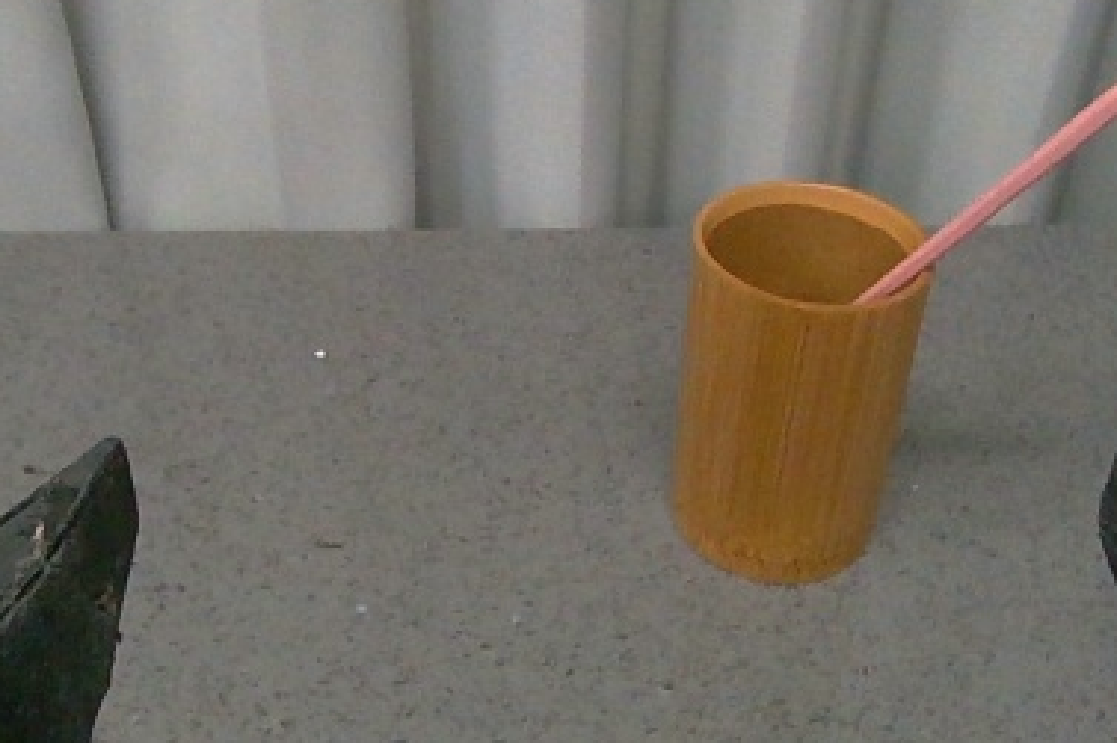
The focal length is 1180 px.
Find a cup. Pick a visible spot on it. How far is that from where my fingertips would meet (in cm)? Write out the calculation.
Where the fingertips would meet: pixel (591, 471), depth ≈ 10.0 cm
Cup: pixel (789, 368), depth ≈ 38.5 cm
Forward = object depth - fingertip depth = 38.5 - 10.0 = 28.5 cm
Right of the fingertips ≈ 8.7 cm
Down from the fingertips ≈ 3.1 cm
Distance = √(forward² + right² + down²) = √(28.5² + 8.7² + 3.1²) = 30.0 cm
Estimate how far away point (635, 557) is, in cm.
44.8
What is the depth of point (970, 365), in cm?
55.0
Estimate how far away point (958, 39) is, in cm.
62.9
